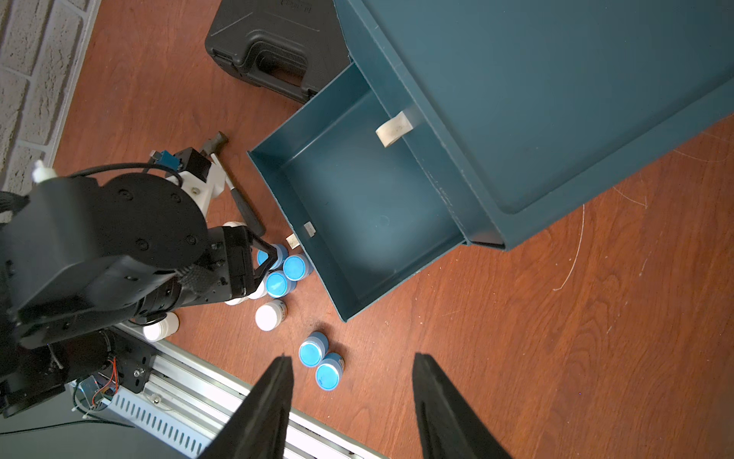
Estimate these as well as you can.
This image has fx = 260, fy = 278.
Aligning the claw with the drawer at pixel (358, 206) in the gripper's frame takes 1 millimetre to the left and 40 millimetres down.
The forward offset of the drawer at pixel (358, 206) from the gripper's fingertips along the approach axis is 248 millimetres.
